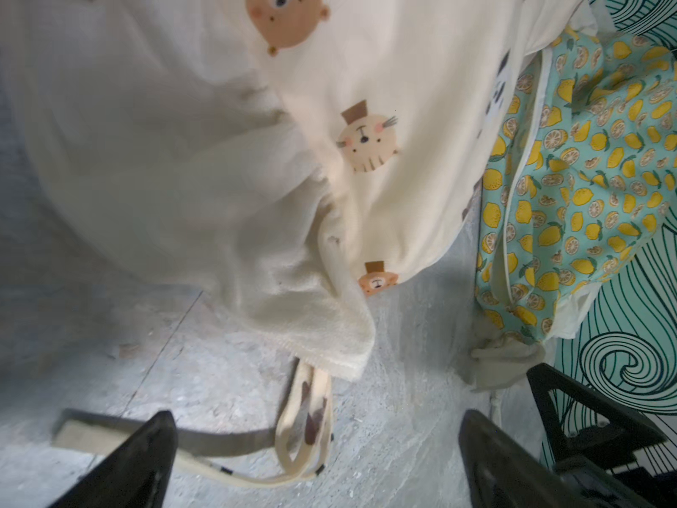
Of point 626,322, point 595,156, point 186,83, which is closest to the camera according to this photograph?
point 186,83

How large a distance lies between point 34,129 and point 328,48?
0.382 feet

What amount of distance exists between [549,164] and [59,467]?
44.4cm

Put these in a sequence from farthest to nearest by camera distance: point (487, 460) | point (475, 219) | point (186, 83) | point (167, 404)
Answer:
point (475, 219), point (167, 404), point (186, 83), point (487, 460)

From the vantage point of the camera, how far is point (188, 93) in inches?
4.47

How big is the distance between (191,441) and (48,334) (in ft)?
0.269

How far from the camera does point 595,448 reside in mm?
219

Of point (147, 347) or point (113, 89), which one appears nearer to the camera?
point (113, 89)

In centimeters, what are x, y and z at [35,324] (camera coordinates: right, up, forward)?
(-11.8, -2.6, 10.1)

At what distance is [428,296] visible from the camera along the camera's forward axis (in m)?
0.269

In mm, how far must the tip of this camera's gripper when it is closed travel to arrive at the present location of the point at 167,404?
89

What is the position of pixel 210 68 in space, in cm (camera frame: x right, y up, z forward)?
(-5.1, 6.9, 11.0)

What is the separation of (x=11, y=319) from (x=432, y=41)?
203 millimetres

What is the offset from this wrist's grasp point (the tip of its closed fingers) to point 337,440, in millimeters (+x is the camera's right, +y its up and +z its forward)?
(6, -76, 113)

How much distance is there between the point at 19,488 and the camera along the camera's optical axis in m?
0.101

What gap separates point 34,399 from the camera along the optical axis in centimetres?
10.3

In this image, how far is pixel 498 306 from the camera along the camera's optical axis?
1.052ft

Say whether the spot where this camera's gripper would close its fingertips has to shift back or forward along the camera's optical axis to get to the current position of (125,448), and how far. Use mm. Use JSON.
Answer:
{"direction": "back", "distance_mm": 25}

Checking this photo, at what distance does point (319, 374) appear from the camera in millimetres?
184

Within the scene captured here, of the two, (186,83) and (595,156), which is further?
(595,156)

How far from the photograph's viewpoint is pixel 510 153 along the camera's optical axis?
1.032 feet

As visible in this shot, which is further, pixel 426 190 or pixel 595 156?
pixel 595 156

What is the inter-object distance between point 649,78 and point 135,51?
47.6 cm

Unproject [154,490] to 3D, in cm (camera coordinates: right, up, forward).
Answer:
(-5.3, -6.4, 7.7)

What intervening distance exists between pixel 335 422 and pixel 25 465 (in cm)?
16.2

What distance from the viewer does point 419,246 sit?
0.572 ft

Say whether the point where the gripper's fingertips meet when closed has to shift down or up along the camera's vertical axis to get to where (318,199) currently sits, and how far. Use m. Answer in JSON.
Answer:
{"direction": "up", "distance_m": 0.080}
